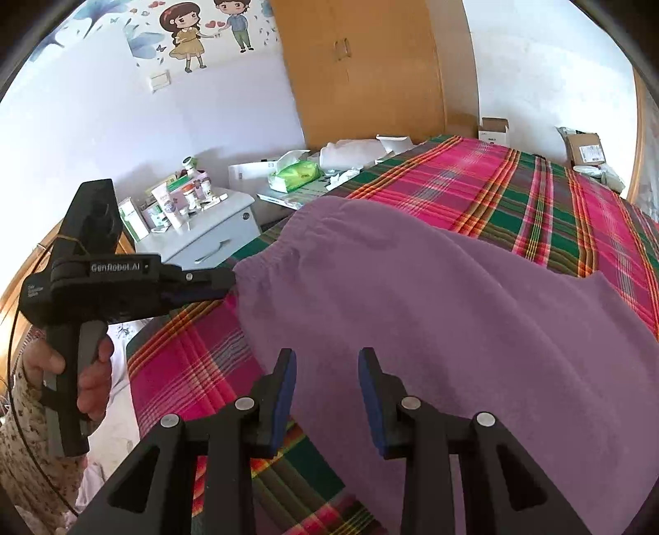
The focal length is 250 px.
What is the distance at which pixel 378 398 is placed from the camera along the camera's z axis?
78 mm

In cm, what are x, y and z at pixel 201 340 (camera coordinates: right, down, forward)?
(-10.1, 4.3, 18.2)

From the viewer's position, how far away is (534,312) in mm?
130

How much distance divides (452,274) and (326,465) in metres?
0.141

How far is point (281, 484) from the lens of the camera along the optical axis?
102 mm

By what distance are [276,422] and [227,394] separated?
3.72 inches

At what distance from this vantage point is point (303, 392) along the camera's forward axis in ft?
0.427

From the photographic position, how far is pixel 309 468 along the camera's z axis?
108 millimetres

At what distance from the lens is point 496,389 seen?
0.329 feet

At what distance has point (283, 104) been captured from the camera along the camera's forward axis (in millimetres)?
1067

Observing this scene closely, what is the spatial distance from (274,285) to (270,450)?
5.17 inches

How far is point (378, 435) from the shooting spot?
0.223ft

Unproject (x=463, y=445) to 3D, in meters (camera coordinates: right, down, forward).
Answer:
(0.042, 0.049, 0.058)

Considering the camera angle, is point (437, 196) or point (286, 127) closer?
point (437, 196)

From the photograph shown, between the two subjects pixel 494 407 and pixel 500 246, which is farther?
pixel 500 246

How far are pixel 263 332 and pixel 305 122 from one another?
1371 millimetres

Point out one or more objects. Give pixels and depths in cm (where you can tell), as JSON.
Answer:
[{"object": "plaid bed", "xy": [536, 189]}, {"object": "purple garment", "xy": [433, 305], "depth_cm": 14.5}, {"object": "green tissue pack", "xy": [295, 173], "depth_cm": 67.5}]

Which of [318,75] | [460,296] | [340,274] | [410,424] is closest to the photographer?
[410,424]
